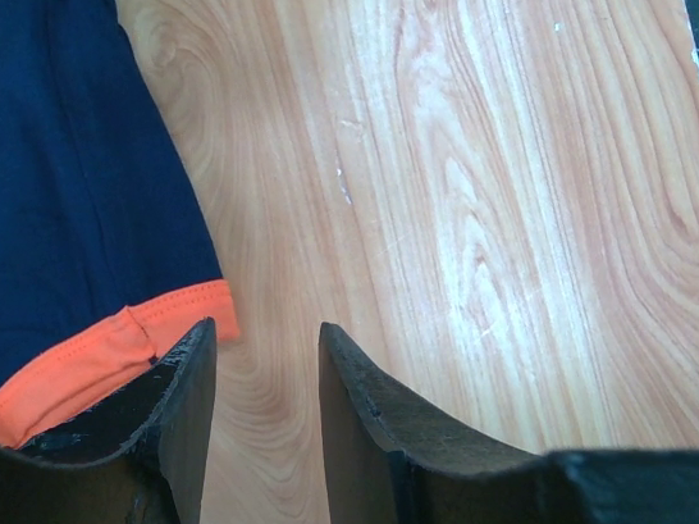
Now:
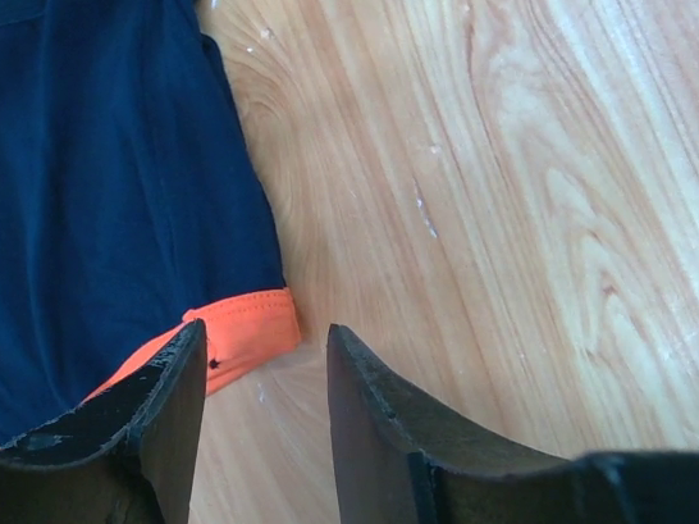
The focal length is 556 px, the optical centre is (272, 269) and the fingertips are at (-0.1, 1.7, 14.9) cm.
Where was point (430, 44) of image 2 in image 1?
[365, 35]
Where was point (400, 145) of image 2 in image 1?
[327, 117]
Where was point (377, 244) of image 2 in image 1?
[295, 204]
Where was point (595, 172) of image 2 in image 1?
[481, 166]
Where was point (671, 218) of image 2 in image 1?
[527, 208]
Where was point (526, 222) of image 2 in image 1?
[426, 199]
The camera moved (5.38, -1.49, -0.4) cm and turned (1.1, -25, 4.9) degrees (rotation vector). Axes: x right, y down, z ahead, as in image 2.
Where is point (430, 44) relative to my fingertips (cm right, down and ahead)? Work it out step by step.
Match in image 1: (365, 35)
Lens distortion: small
With the camera's turn undone = (365, 35) rotated by (-1.1, 25, -4.9) degrees = (625, -14)
Disparity in x = 625 - 430 = 195 px
Pixels from centre = 625 - 272 = 353 px
Depth = (focal length * move right - pixels from centre * move ahead) / disparity = (556 * 5.38 - 353 * (-0.4)) / 195 = (2991.28 - (-141.2)) / 195 = 3132.48 / 195 = 16.1 cm
Right of the camera = (x - centre x) * depth / focal length = (430 - 272) * 16.1 / 556 = 4.6 cm
Down from the camera = (y - centre y) * depth / focal length = (44 - 269) * 16.1 / 556 = -6.5 cm
From the fingertips = (right, down, depth) - fingertips = (4.6, -6.5, 16.1) - (-0.1, 1.7, 14.9) = (4.7, -8.2, 1.2) cm
If I closed now, would that point be between the fingertips? no
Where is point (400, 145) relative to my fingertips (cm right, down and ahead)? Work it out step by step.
Match in image 1: (327, 117)
Lens distortion: small
With the camera's turn undone = (327, 117) rotated by (-1.1, 25, -4.9) degrees = (584, 91)
Disparity in x = 584 - 400 = 184 px
Pixels from centre = 584 - 272 = 312 px
Depth = (focal length * move right - pixels from centre * move ahead) / disparity = (556 * 5.38 - 312 * (-0.4)) / 184 = (2991.28 - (-124.8)) / 184 = 3116.08 / 184 = 16.9 cm
Right of the camera = (x - centre x) * depth / focal length = (400 - 272) * 16.9 / 556 = 3.9 cm
Down from the camera = (y - centre y) * depth / focal length = (145 - 269) * 16.9 / 556 = -3.8 cm
From the fingertips = (right, down, depth) - fingertips = (3.9, -3.8, 16.9) - (-0.1, 1.7, 14.9) = (4.0, -5.5, 2.0) cm
If I closed now, would that point be between the fingertips? no
